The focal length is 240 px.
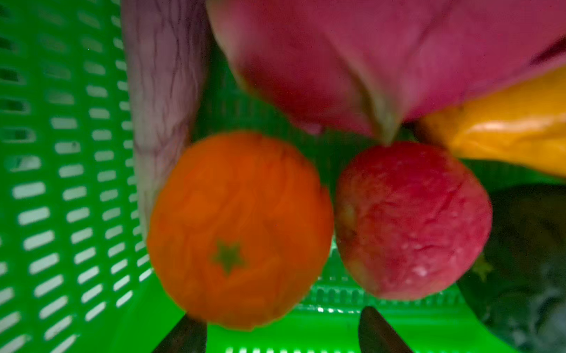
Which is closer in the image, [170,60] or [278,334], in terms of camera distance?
[170,60]

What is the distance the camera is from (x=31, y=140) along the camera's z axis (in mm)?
76

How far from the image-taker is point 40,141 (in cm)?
7.9

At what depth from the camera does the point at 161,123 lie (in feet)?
0.28

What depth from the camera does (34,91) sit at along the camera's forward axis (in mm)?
75

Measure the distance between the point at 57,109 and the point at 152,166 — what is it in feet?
0.11

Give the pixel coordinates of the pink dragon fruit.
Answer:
[348,50]

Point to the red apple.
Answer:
(413, 221)

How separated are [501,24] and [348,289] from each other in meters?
0.14

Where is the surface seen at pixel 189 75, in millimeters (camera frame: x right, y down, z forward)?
(-33, -33, 85)

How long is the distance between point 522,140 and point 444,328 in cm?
13.2

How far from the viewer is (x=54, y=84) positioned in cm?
8.0

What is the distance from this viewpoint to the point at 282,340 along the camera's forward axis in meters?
0.15

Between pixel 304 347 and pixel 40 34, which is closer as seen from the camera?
pixel 40 34

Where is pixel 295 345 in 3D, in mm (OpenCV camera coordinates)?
(9, 104, 149)

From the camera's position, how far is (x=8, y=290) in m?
0.08

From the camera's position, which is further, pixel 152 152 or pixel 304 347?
pixel 304 347

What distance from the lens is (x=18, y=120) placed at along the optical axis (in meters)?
0.07
